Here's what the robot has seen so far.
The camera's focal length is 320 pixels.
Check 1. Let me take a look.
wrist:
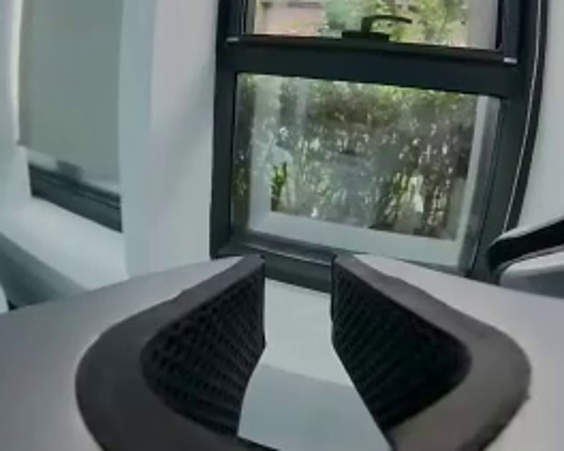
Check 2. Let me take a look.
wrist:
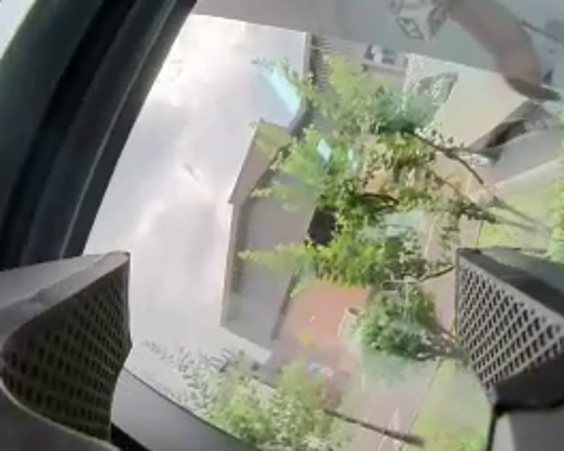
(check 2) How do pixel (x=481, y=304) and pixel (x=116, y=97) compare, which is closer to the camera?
Pixel (x=481, y=304), I think.

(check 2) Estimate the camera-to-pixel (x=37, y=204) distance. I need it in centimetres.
Somewhere near 18.5 cm.

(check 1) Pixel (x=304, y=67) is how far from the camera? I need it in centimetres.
71.3 cm.

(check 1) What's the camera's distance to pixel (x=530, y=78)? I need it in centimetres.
Maybe 52.6 cm.

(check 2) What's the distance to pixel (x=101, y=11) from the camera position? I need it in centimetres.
16.1 cm.

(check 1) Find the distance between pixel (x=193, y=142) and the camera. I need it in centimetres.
That's 75.1 cm.

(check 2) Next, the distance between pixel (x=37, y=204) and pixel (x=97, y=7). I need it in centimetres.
Looks like 13.1 cm.

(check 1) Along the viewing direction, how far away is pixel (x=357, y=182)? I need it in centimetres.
It's 93.1 cm away.

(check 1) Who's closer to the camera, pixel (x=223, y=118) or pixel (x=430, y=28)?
Pixel (x=430, y=28) is in front.

